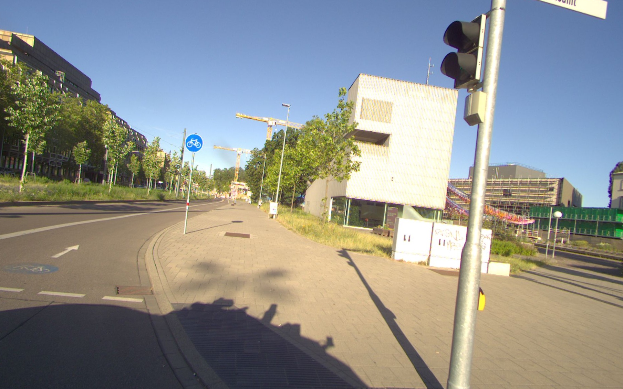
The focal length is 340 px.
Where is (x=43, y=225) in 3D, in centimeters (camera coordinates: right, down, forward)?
(-759, 84, 951)

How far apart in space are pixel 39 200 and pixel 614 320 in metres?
19.8

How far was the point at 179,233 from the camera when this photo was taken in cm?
1136

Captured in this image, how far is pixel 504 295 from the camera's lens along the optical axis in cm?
788

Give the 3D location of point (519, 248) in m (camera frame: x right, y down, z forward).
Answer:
(15.35, 3.86, 25.27)

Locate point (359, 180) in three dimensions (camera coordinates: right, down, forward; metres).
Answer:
(4.36, -1.23, 30.90)

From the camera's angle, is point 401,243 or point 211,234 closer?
point 401,243

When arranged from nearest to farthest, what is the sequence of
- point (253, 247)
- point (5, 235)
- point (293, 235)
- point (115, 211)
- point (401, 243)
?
point (5, 235)
point (253, 247)
point (401, 243)
point (293, 235)
point (115, 211)

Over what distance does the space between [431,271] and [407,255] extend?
120 cm

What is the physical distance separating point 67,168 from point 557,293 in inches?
3331

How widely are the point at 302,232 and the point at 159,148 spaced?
1026 inches

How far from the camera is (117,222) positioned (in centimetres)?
1280

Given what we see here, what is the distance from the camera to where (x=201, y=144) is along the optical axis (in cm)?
1115

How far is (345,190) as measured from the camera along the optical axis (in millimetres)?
31021

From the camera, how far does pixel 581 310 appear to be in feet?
24.1

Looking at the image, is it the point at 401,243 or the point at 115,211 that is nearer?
the point at 401,243

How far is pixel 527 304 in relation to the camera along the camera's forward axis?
7216 mm

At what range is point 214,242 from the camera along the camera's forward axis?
10.00 metres

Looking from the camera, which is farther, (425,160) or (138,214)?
(425,160)

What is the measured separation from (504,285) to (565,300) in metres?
1.37

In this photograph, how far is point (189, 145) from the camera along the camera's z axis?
11.1 meters

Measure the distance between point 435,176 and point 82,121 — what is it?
68545 millimetres

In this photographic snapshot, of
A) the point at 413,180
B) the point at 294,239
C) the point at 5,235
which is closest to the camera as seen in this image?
the point at 5,235
